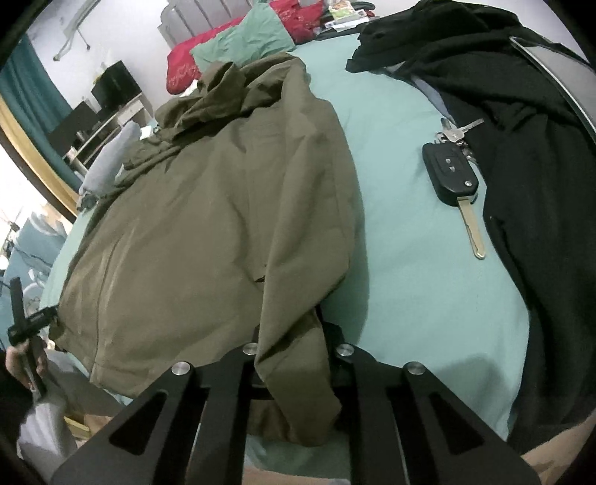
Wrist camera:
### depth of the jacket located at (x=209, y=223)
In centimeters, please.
18.7

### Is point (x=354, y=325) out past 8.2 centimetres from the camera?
Yes

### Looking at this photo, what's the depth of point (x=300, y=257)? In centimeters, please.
10.3

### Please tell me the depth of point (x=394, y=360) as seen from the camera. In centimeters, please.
9.6

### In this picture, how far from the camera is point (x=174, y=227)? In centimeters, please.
20.5

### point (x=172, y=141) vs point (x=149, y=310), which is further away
point (x=172, y=141)

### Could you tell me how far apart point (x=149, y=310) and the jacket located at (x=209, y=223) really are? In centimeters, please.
9.1

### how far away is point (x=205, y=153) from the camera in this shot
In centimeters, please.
27.7

